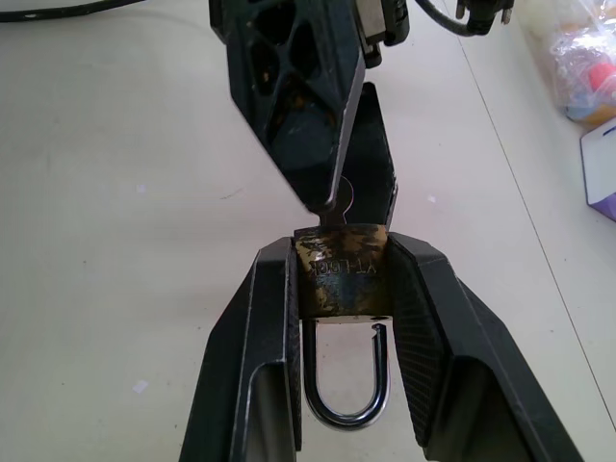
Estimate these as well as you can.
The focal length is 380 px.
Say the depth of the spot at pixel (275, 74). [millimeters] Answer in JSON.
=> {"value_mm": 76}
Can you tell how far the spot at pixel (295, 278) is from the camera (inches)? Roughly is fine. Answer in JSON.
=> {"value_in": 3}
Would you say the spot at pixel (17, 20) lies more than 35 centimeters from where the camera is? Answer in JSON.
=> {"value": false}
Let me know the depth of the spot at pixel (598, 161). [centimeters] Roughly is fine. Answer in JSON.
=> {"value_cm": 34}
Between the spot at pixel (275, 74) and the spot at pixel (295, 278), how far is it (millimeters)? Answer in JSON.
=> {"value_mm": 44}
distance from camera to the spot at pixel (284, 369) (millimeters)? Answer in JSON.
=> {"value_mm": 61}
